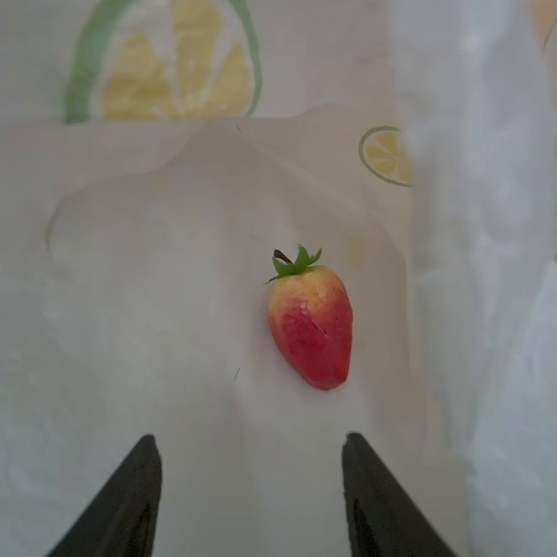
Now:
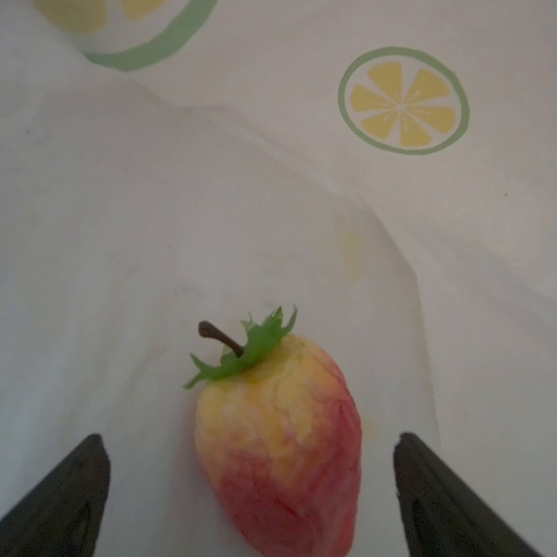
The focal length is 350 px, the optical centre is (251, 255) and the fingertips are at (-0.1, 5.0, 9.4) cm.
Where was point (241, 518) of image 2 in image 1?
[291, 338]
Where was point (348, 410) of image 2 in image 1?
[345, 298]
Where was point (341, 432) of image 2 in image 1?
[340, 304]
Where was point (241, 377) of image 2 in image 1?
[294, 275]
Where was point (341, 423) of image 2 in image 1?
[340, 301]
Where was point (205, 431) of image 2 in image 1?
[276, 295]
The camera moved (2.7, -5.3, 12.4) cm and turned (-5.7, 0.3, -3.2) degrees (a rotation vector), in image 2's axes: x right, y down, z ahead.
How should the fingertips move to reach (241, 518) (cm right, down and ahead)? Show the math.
Match in image 1: (291, 338)
Lens distortion: small
Corrected for the turn = (291, 338) rotated by (5.7, -0.3, 3.2) degrees = (285, 304)
Parallax in y = 304 - 518 = -214 px
Pixels from centre = 304 - 255 = 49 px
Depth = (focal length * move down - pixels from centre * move ahead) / parallax = (350 * (-5.3) - 49 * 12.4) / (-214) = (-1855 - 607.6) / (-214) = -2462.6 / (-214) = 11.5 cm
Right of the camera ~ -0.3 cm
Down from the camera ~ 8.2 cm
From the fingertips = (right, down, depth) - fingertips = (-0.3, 8.2, 11.5) - (-0.1, 5.0, 9.4) = (-0.2, 3.2, 2.1) cm
If I closed now, would that point be between the fingertips? no
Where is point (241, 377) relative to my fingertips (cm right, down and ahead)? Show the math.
Match in image 1: (294, 275)
Lens distortion: small
Corrected for the turn = (294, 275) rotated by (5.7, -0.3, 3.2) degrees = (292, 242)
Parallax in y = 242 - 377 = -135 px
Pixels from centre = 242 - 255 = -13 px
Depth = (focal length * move down - pixels from centre * move ahead) / parallax = (350 * (-5.3) - (-13) * 12.4) / (-135) = (-1855 - (-161.2)) / (-135) = -1693.8 / (-135) = 12.5 cm
Right of the camera ~ -0.4 cm
Down from the camera ~ 4.1 cm
From the fingertips = (right, down, depth) - fingertips = (-0.4, 4.1, 12.5) - (-0.1, 5.0, 9.4) = (-0.3, -0.9, 3.1) cm
If I closed now, would that point be between the fingertips? no
